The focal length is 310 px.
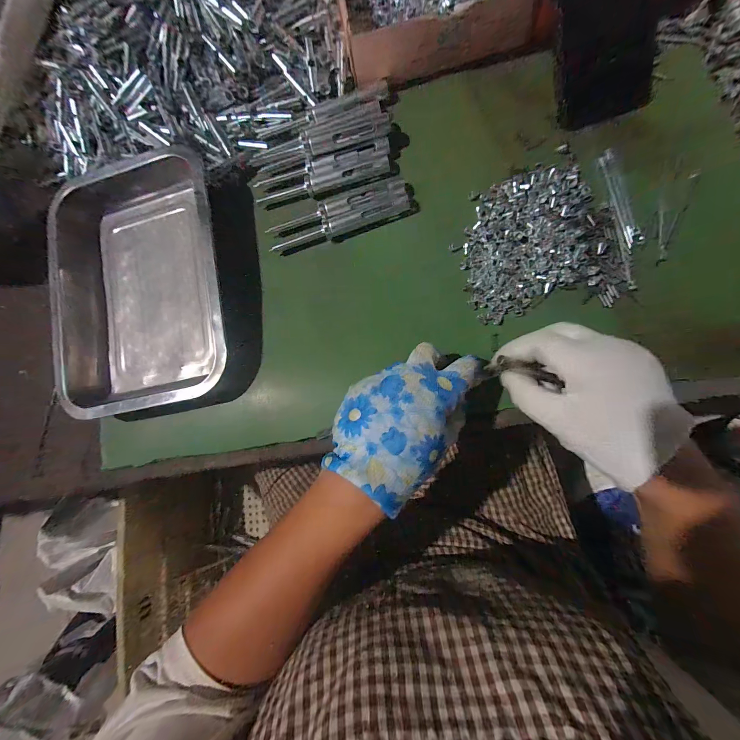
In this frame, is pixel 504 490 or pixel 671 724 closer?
pixel 671 724

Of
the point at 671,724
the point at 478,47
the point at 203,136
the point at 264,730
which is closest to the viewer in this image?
the point at 671,724

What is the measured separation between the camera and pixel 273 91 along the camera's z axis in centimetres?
34.1

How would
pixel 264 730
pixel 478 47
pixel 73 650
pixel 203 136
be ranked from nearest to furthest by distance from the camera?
pixel 264 730
pixel 478 47
pixel 203 136
pixel 73 650

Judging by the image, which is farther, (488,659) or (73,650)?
(73,650)

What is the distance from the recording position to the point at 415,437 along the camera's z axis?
20.9cm

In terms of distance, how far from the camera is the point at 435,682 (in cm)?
17.9

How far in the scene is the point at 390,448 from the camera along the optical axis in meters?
0.211

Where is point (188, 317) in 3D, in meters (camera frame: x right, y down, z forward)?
(-0.199, -0.058, 0.344)

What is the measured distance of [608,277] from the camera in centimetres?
27.6

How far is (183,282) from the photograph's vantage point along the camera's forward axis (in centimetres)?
34.7

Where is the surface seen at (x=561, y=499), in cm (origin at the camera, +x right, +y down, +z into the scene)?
(23.6, 15.9, 38.6)

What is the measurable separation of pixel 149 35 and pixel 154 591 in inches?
38.17

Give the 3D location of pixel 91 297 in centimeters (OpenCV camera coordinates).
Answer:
(-30.7, -7.9, 34.6)

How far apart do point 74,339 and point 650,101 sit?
24.16 inches

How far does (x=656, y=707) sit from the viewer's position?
0.160m

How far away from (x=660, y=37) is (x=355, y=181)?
30.2cm

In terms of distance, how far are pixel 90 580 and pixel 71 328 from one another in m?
0.714

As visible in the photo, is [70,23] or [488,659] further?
[70,23]

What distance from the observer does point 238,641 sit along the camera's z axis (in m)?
0.219

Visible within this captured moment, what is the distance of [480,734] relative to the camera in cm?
15.9

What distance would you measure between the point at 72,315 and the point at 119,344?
0.052 metres

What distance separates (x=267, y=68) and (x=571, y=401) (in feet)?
1.437
